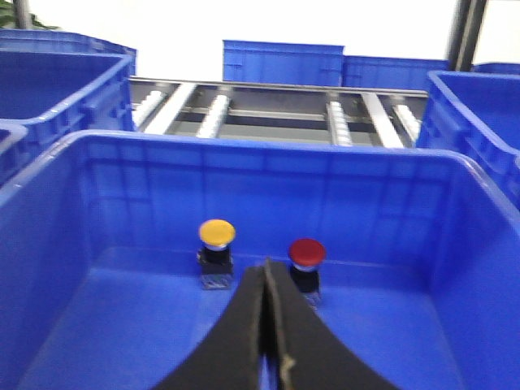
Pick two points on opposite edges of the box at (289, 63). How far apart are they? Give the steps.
Physical span: about 34.2 cm
Edge pixels: (223, 60), (341, 66)
Apparent span = sqrt((341 - 223)^2 + (66 - 60)^2) = 118 px
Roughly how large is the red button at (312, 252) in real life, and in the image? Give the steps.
Physical span: about 3.6 cm
Edge pixels: (289, 252), (325, 252)
Apparent span = 325 - 289 = 36 px
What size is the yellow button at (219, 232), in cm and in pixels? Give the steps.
Physical span: about 3.7 cm
Edge pixels: (199, 232), (235, 232)
Apparent span = 235 - 199 = 36 px
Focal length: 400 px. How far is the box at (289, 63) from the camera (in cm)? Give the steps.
Depth = focal length * physical span / apparent span = 400 * 34.2 / 118 = 115.9 cm
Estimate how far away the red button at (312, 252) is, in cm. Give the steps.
Depth = focal length * physical span / apparent span = 400 * 3.6 / 36 = 40.0 cm
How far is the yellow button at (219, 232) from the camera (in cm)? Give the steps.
Depth = focal length * physical span / apparent span = 400 * 3.7 / 36 = 41.1 cm
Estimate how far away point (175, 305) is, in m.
0.428
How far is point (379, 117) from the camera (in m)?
0.835
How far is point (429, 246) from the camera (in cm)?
44.9
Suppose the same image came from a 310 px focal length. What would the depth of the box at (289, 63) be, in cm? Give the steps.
Depth = focal length * physical span / apparent span = 310 * 34.2 / 118 = 89.8 cm
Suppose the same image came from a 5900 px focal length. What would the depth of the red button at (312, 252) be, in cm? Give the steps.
Depth = focal length * physical span / apparent span = 5900 * 3.6 / 36 = 590.0 cm
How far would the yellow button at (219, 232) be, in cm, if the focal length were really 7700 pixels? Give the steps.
Depth = focal length * physical span / apparent span = 7700 * 3.7 / 36 = 791.4 cm
